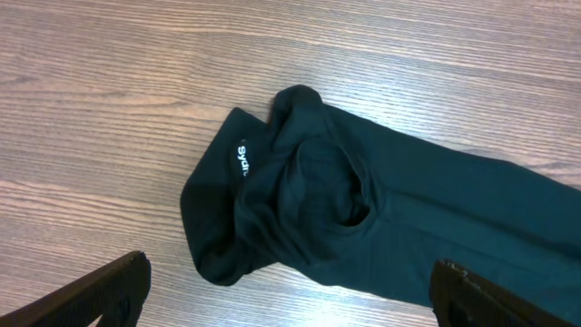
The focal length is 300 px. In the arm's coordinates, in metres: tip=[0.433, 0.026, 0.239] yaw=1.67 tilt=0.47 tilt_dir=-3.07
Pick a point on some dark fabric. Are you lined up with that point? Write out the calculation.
Dark fabric: at (358, 203)
Spot straight below the gripper: (288, 200)
Offset right in the image ≈ 0.077 m
Offset up in the image ≈ -0.005 m
Image right, in the arm's axes = (cos(yaw), sin(yaw)) = (cos(1.67), sin(1.67)) = (-0.099, 0.995)
Image up, in the arm's axes = (-sin(yaw), cos(yaw)) = (-0.995, -0.099)
Move = offset right * image right + offset up * image up = 0.077 * (-0.099, 0.995) + (-0.005) * (-0.995, -0.099) = (-0.003, 0.077) m
Target = tip + move = (0.433, 0.026) + (-0.003, 0.077) = (0.430, 0.103) m
Distance to move = sqrt((-0.003)^2 + 0.077^2) = 0.077 m
Lined up (within 0.02 m)? 0.077 >= 0.02, so no
